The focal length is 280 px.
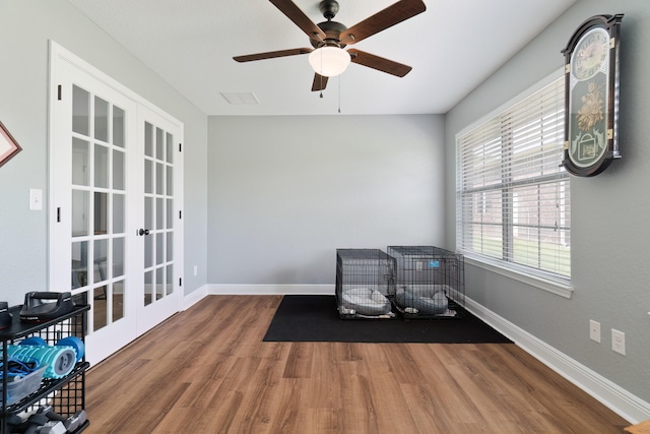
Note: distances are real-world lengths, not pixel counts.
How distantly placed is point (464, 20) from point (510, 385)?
2495 millimetres

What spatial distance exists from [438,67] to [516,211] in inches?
59.1

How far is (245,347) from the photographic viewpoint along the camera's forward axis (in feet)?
7.83

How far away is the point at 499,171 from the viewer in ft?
9.17

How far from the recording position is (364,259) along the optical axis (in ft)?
11.4

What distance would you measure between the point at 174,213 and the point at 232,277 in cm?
126

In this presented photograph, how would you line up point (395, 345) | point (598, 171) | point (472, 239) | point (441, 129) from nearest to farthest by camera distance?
point (598, 171) → point (395, 345) → point (472, 239) → point (441, 129)

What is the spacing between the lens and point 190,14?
1969mm

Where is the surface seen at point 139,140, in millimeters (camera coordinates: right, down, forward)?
(-1666, -685, 2553)

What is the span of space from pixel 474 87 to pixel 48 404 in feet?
14.1

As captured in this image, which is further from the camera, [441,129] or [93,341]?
[441,129]

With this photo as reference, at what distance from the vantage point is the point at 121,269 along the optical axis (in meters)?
2.37

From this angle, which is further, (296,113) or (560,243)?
(296,113)

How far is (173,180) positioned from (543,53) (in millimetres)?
3569

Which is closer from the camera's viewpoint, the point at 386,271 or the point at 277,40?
the point at 277,40

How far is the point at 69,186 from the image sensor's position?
6.12 feet

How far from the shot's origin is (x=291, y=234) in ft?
13.0

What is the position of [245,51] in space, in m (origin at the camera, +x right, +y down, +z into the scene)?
(-0.67, -1.40, 2.40)

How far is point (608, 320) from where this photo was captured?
166 centimetres

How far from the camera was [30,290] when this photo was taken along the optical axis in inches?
64.2

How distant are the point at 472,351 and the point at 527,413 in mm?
725

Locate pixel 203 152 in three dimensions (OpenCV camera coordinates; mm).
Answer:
(-1640, -864, 3836)

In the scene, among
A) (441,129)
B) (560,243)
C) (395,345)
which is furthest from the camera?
(441,129)
